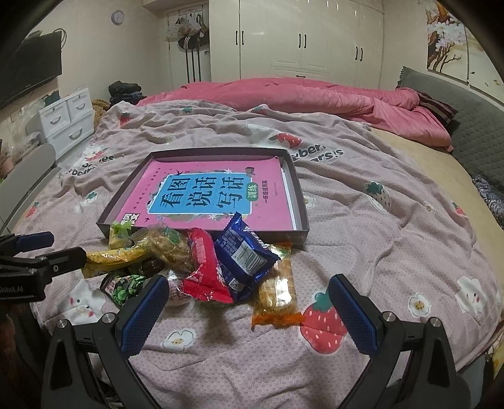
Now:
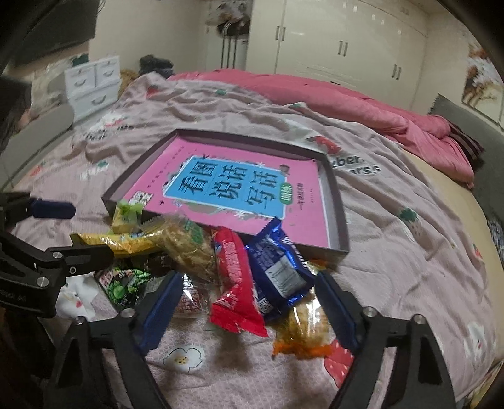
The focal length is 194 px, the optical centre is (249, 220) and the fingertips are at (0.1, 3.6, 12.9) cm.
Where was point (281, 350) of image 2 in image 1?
[258, 322]
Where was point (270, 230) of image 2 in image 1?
[232, 223]
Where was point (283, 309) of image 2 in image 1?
[252, 286]
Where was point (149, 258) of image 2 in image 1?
[142, 264]
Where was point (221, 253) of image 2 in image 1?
[193, 247]
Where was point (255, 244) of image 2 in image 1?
[221, 237]
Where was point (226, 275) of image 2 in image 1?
[197, 261]
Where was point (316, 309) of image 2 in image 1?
[282, 283]
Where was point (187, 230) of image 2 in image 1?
[166, 235]
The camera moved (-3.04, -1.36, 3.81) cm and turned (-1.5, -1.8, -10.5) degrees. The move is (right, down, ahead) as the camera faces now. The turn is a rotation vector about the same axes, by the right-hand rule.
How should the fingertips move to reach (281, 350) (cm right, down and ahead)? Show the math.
In image 1: (258, 322)
Lens distortion: too large to triangulate
Estimated depth ≈ 13.3 cm
Right of the camera ≈ 2.6 cm
Down from the camera ≈ 10.8 cm
From the fingertips = (right, down, depth) - fingertips = (2.6, 10.8, 13.3) - (0.1, 3.6, 12.9) = (2.5, 7.2, 0.4) cm
Between the fingers? no
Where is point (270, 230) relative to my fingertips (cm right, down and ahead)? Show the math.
In image 1: (232, 223)
Lens distortion: small
With the camera's turn undone = (232, 223) rotated by (1.5, 1.8, 10.5) degrees = (238, 215)
Shift in x = 238 - 270 = -32 px
Pixels from centre = 238 - 249 = -11 px
Depth = (focal length * move right - pixels from centre * move ahead) / shift = (194 * (-3.04) - (-11) * 3.81) / (-32) = (-589.76 - (-41.91)) / (-32) = -547.85 / (-32) = 17.1 cm
Right of the camera = (x - centre x) * depth / focal length = (270 - 249) * 17.1 / 194 = 1.9 cm
Down from the camera = (y - centre y) * depth / focal length = (230 - 220) * 17.1 / 194 = 0.9 cm
From the fingertips = (right, down, depth) - fingertips = (1.9, 0.9, 17.1) - (0.1, 3.6, 12.9) = (1.8, -2.7, 4.2) cm
Between the fingers? no
